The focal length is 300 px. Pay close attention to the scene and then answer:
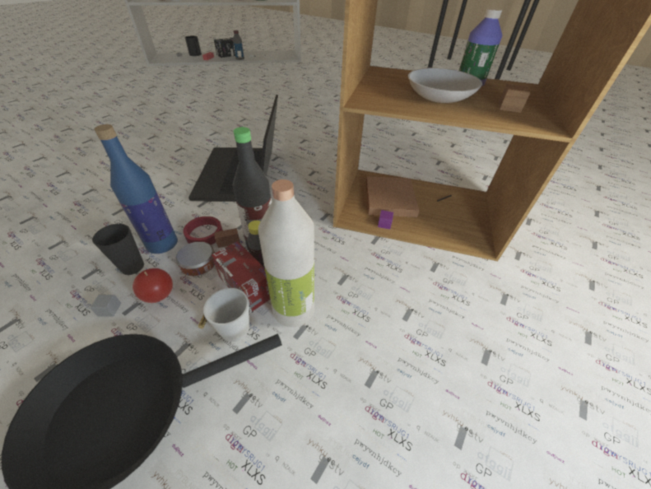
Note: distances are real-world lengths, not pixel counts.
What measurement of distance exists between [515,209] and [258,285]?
603 millimetres

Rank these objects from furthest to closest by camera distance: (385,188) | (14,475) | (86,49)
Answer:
(86,49) > (385,188) > (14,475)

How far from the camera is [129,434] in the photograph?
1.551ft

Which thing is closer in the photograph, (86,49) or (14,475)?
(14,475)

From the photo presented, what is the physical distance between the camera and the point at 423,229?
2.701 ft

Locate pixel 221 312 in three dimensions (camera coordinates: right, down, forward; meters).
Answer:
(-0.205, 0.134, 0.597)

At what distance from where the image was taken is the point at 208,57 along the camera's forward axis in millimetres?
1860

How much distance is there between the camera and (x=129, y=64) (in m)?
1.806

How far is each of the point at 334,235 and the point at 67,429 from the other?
2.057 ft

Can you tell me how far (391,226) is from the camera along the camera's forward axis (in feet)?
2.714

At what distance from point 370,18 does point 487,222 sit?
591 millimetres

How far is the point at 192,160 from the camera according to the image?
1.057 meters

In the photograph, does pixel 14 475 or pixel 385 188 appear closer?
pixel 14 475

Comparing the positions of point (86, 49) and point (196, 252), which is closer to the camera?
point (196, 252)

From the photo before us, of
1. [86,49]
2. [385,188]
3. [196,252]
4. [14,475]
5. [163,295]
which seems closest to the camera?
[14,475]

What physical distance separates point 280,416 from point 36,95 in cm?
187.4

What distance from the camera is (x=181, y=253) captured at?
0.703 m

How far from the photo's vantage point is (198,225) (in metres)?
0.817

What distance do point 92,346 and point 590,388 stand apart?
2.909 feet

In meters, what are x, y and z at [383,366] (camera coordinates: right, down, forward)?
(0.108, 0.227, 0.562)

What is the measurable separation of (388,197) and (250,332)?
0.533 metres

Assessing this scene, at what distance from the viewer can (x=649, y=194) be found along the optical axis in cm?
97.8

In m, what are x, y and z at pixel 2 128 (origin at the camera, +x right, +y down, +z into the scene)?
(-1.274, -0.458, 1.197)
